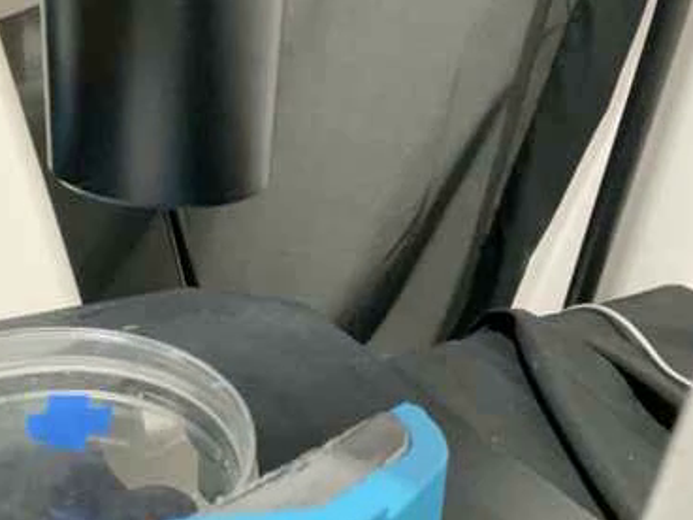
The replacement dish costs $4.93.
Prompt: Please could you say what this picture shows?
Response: The picture shows a close-up of a clear round container and a light blue part in front of dark fabric, with a black cylinder hanging above.

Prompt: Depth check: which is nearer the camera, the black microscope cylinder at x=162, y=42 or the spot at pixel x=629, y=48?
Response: the black microscope cylinder at x=162, y=42

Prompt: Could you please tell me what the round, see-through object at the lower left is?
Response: A clear, round dish or lid

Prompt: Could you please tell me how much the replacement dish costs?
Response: The replacement dish costs $4.93.

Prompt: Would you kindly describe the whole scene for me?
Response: A black cylinder hangs at the upper left above a dark, cloth-like surface, with draped dark grey and black material behind it. At the lower left is a clear round dish or lid with a bright blue cross-shaped patch, and next to it is a light blue part with a translucent grey inner face. Pale panels show at the left and right sides, and a thin white cord lies over the black fabric on the right.

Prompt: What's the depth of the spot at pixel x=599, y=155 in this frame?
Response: 85.0cm

